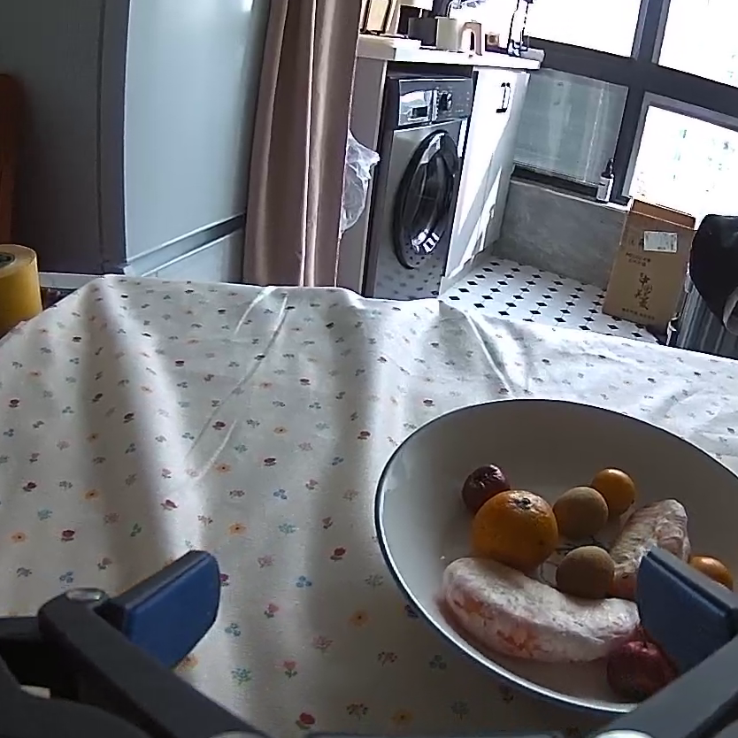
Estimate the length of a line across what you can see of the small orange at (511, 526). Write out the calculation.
Physical size ≈ 3.9 cm
Edge pixels: (475, 515), (557, 541)
Apparent size = √((557 - 475)² + (541 - 515)²) = 86 px
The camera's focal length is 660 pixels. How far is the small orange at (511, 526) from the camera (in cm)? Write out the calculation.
Depth = focal length · physical size / apparent size = 660 · 3.9 / 86 = 29.9 cm
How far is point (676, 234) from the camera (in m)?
2.27
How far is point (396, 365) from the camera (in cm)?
44.9
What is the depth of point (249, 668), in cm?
23.9
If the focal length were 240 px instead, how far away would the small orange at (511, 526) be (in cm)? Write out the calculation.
Depth = focal length · physical size / apparent size = 240 · 3.9 / 86 = 10.9 cm
